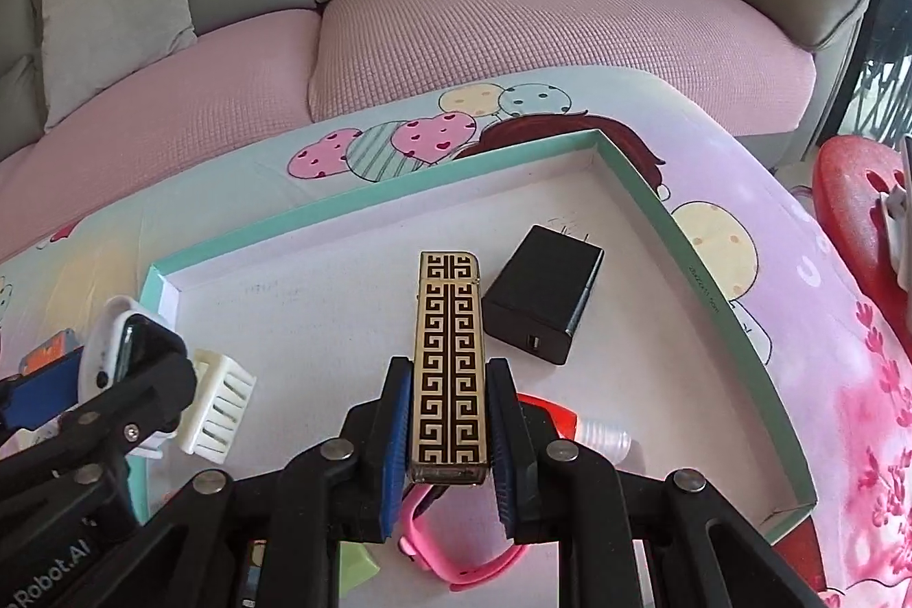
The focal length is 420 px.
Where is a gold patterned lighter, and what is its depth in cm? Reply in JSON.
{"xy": [449, 448], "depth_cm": 9.4}
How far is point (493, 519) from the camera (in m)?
0.145
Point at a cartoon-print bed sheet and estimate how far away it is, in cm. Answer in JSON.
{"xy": [723, 210], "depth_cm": 21.6}
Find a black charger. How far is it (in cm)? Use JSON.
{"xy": [532, 306], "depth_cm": 16.9}
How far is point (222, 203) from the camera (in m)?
0.293
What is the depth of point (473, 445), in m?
0.095
